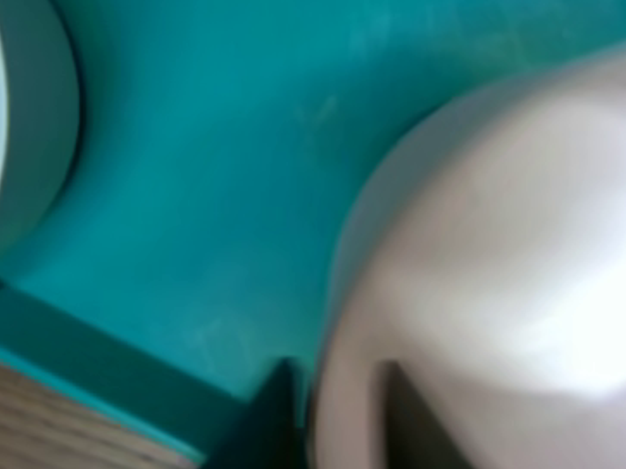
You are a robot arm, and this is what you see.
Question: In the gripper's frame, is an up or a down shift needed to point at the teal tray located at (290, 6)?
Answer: up

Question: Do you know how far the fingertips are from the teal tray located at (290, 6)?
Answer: around 101 millimeters

